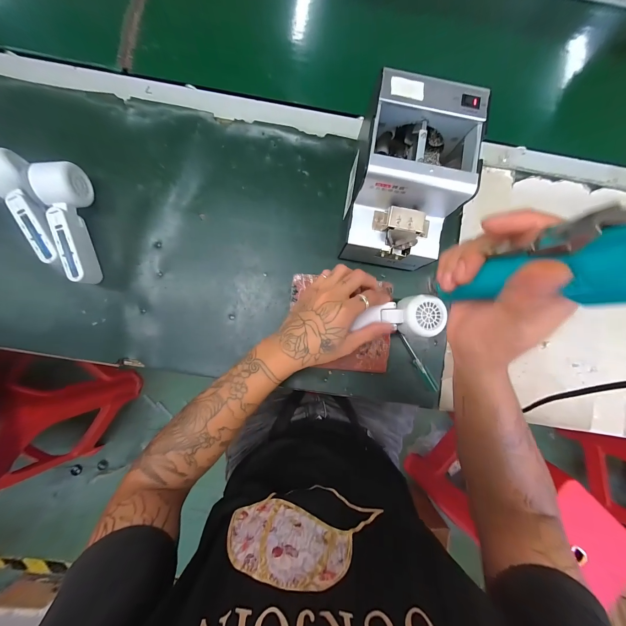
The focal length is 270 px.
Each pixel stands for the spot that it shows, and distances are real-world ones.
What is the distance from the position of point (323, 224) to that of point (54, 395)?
0.875m

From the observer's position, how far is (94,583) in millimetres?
213

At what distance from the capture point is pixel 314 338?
0.310 m

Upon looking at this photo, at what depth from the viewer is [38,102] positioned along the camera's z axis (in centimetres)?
40.4

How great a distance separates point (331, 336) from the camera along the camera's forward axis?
30.7 centimetres

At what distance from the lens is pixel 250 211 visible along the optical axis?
16.47 inches

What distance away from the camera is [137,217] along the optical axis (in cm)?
40.7

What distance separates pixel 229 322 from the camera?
407 millimetres

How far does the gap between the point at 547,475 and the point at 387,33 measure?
123.2 cm

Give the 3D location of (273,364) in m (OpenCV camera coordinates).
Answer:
(-0.047, 0.061, 0.316)

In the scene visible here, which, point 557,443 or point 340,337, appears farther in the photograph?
point 557,443

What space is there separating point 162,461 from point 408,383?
34.9 centimetres

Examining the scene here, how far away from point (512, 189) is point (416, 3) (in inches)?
32.54

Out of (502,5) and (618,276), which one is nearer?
(618,276)

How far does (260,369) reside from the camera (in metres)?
0.318

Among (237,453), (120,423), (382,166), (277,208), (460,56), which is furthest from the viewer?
(120,423)

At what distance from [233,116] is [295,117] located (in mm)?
98

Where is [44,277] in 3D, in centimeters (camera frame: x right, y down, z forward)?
(-50.0, -6.7, 49.8)

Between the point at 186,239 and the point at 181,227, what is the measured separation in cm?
2.0

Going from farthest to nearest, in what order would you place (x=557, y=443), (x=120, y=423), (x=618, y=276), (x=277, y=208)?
(x=557, y=443) > (x=120, y=423) > (x=277, y=208) > (x=618, y=276)

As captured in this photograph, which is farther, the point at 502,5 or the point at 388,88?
the point at 502,5

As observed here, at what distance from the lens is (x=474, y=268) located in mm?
199

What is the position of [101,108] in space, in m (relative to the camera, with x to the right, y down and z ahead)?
(-0.316, -0.307, 0.400)
